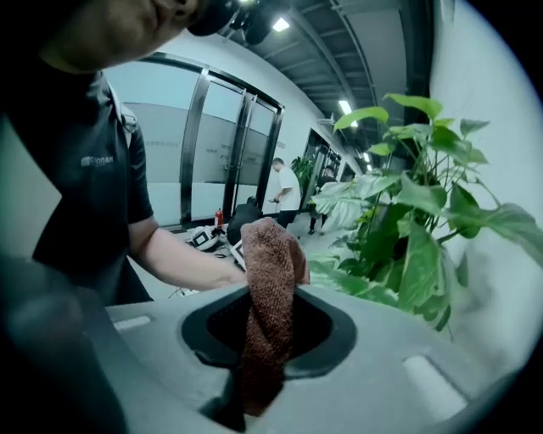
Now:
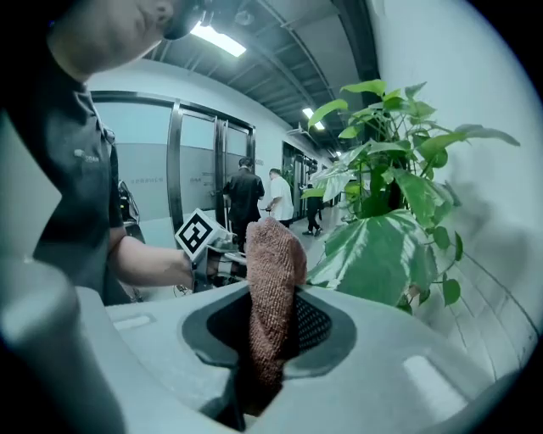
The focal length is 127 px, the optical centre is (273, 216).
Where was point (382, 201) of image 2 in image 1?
[388, 243]
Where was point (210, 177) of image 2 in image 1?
[227, 150]
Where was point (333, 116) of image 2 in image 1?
[368, 119]
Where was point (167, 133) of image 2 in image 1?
[190, 98]
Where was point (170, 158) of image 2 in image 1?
[189, 124]
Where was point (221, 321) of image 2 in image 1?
on the gripper
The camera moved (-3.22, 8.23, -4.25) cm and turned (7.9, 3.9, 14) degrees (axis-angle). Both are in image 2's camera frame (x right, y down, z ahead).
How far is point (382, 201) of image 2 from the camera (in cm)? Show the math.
Same point in image 1: (388, 243)
Lens distortion: too large to triangulate
Estimated depth ≈ 33.6 cm
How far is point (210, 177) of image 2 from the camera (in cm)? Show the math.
Same point in image 1: (227, 150)
Lens distortion: too large to triangulate
Estimated depth ≈ 199.7 cm
